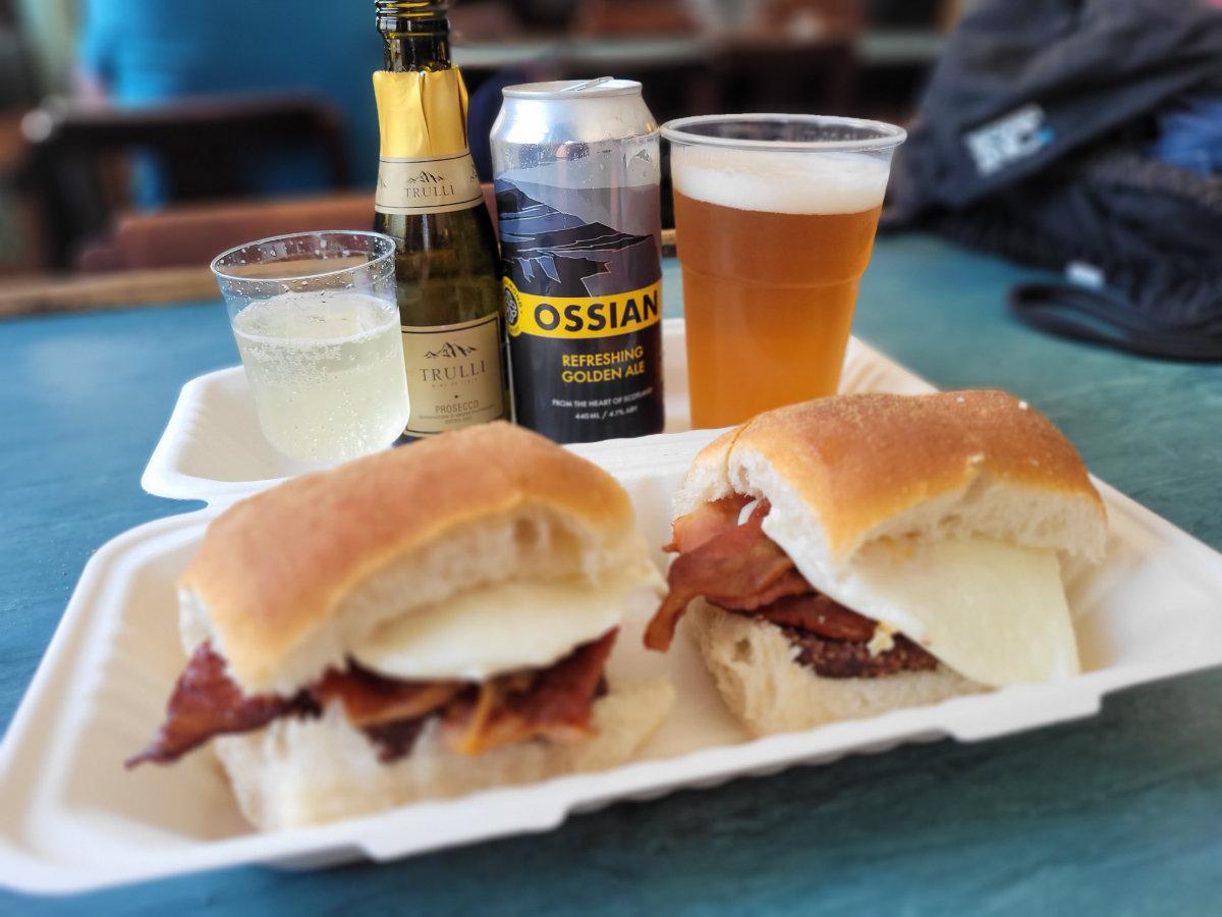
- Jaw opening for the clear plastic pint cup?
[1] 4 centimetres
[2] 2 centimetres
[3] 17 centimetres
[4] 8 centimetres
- [4] 8 centimetres
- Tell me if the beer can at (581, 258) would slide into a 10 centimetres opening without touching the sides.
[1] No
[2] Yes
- [2] Yes
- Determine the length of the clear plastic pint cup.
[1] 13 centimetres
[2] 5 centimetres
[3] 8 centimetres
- [1] 13 centimetres
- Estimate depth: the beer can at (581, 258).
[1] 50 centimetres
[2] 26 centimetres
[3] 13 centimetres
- [1] 50 centimetres
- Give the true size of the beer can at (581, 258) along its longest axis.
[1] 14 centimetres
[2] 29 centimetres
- [1] 14 centimetres
